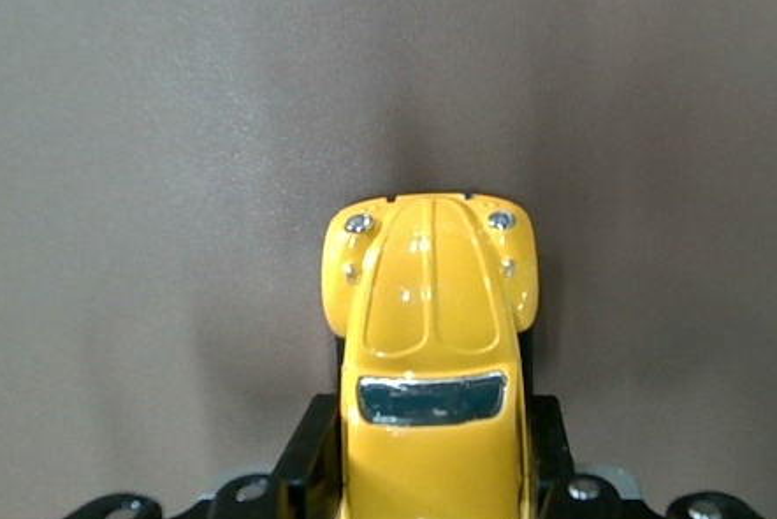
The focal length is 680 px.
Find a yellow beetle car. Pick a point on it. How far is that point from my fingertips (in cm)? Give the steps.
Where the fingertips would meet: at (433, 430), depth ≈ 16.4 cm
Yellow beetle car: at (429, 275), depth ≈ 13.7 cm
Forward = object depth - fingertip depth = 13.7 - 16.4 = -2.7 cm
Right of the fingertips ≈ 0.1 cm
Down from the fingertips ≈ -4.2 cm
Straight-line distance = √(forward² + right² + down²) = √((-2.7)² + 0.1² + (-4.2)²) = 5.0 cm
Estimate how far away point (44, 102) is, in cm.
15.9
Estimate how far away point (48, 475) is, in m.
0.166
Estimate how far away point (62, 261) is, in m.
0.162
